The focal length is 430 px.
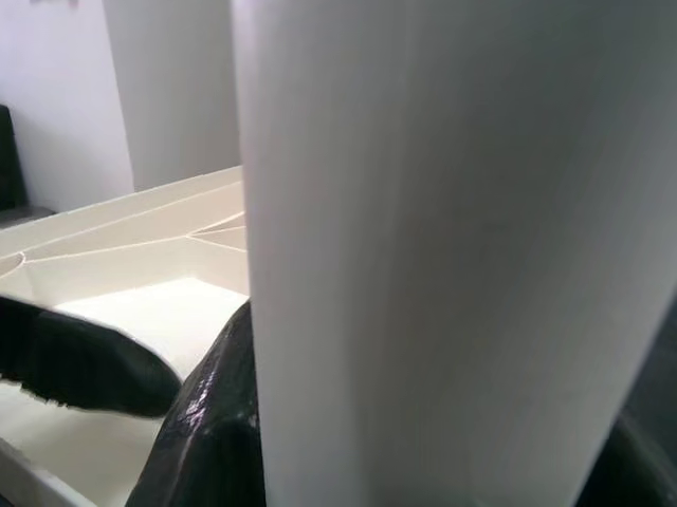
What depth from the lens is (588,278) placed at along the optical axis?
0.047 metres

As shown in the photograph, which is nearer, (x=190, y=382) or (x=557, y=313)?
(x=557, y=313)

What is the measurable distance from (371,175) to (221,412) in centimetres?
4.0

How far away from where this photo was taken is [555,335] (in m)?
0.050

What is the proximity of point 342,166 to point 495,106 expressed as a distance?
0.016 m

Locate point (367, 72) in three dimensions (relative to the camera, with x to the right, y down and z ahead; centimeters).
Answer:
(0.3, -1.7, 4.1)

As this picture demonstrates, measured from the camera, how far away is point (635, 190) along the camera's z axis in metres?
0.043

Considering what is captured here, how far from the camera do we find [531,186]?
0.140 feet

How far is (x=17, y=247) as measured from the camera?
304mm

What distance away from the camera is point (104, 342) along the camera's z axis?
0.139 meters

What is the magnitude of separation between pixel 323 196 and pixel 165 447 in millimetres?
42

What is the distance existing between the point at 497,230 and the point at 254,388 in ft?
0.133

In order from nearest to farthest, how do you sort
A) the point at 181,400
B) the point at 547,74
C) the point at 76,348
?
the point at 547,74
the point at 181,400
the point at 76,348

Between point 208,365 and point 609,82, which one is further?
point 208,365

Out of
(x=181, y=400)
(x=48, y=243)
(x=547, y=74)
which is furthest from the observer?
(x=48, y=243)

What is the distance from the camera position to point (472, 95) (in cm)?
4.0

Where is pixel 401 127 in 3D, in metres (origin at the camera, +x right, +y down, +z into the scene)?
(0.006, -0.012, 0.042)

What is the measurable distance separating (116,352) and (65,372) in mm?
17

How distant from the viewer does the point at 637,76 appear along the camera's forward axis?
0.128 ft

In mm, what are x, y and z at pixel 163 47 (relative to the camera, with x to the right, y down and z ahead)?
(-353, -404, 851)

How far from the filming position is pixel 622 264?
0.047m

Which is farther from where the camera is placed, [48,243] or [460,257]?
[48,243]
